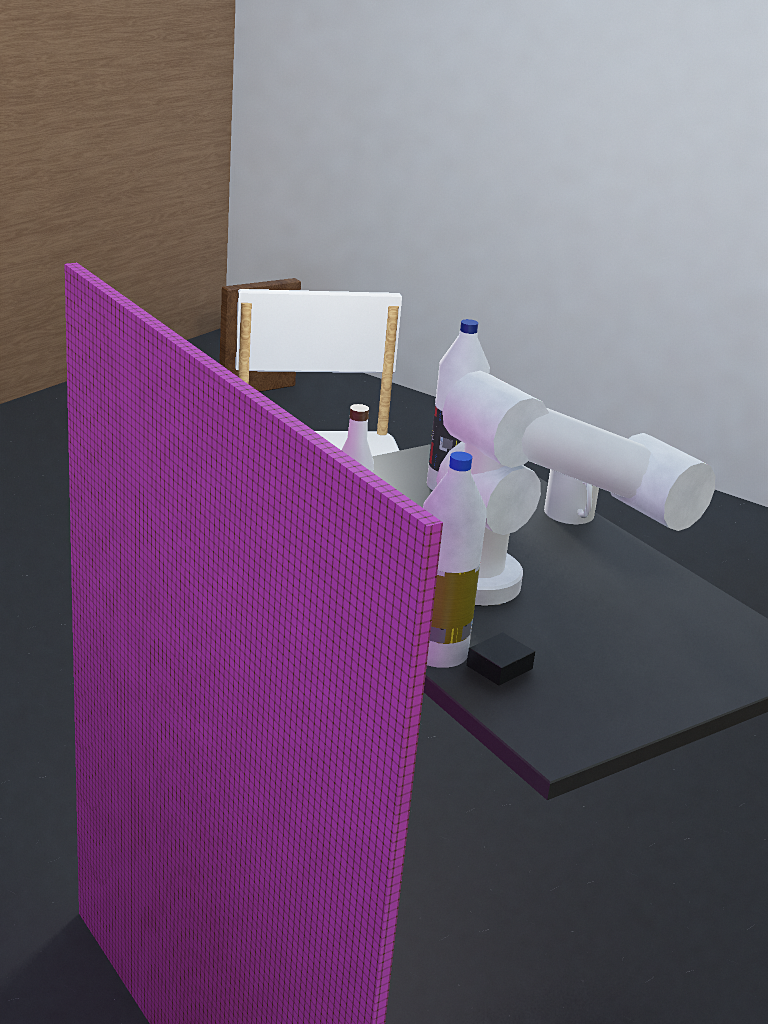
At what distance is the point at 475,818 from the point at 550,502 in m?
0.93

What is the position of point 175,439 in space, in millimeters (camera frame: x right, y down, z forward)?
(-284, -99, 1864)

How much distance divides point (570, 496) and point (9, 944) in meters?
1.34

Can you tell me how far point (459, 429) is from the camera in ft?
6.67

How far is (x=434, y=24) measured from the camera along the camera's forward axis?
469.2 centimetres

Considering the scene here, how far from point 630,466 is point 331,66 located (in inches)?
134.09

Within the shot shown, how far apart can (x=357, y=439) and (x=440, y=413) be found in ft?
0.86

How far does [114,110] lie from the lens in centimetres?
480.7

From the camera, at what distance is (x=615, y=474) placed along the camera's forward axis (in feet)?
6.60

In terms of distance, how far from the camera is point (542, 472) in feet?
15.33

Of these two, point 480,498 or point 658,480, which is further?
point 658,480

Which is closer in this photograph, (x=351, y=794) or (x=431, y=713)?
(x=351, y=794)

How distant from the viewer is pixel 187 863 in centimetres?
213.1

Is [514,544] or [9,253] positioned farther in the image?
[9,253]

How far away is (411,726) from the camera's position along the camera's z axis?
1.52 m

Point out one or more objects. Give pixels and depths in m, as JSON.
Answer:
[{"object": "bottle", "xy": [456, 561], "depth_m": 1.870}]

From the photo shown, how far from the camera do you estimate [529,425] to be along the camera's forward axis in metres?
2.00

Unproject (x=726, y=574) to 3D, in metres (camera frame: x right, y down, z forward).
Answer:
(1.031, 0.188, 4.124)
